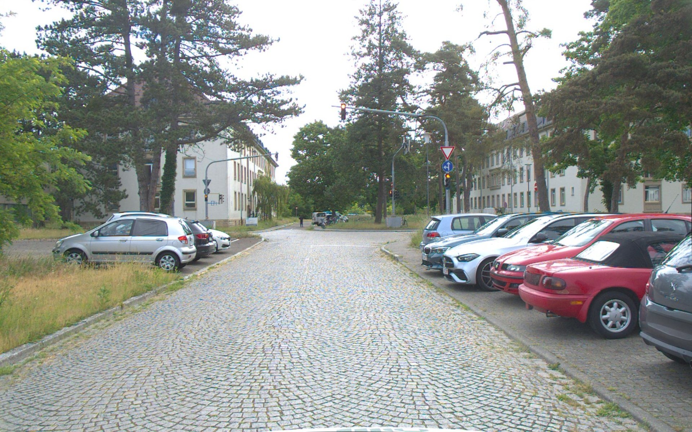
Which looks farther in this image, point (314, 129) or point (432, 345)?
point (314, 129)

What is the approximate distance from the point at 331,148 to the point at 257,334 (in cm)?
6631

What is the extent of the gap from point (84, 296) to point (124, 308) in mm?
953

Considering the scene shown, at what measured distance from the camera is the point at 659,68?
17.5 m

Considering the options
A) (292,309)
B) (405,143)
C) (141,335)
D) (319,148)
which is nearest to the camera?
(141,335)

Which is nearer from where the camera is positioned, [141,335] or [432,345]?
[432,345]

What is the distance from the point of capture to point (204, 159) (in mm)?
64459

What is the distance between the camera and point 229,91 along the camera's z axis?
37.1 meters

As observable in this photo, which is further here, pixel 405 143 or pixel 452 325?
pixel 405 143

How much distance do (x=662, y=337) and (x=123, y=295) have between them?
29.2 ft

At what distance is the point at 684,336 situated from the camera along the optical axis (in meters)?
5.19

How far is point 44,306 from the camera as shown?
9.51 m

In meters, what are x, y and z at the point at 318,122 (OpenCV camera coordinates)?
(-4.25, -11.07, 74.77)

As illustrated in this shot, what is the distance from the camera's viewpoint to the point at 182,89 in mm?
37421

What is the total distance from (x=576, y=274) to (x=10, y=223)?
12.7 meters

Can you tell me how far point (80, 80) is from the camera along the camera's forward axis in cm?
3200

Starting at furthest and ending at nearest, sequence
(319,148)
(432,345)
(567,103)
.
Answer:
(319,148), (567,103), (432,345)

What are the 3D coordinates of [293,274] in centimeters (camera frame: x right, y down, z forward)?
(-148, 150, 1484)

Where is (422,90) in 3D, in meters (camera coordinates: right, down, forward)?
(6.80, -11.08, 55.52)

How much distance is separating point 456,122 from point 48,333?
47135 mm

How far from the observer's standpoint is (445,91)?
5435cm

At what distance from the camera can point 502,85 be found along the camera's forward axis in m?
36.1

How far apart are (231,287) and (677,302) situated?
927 cm
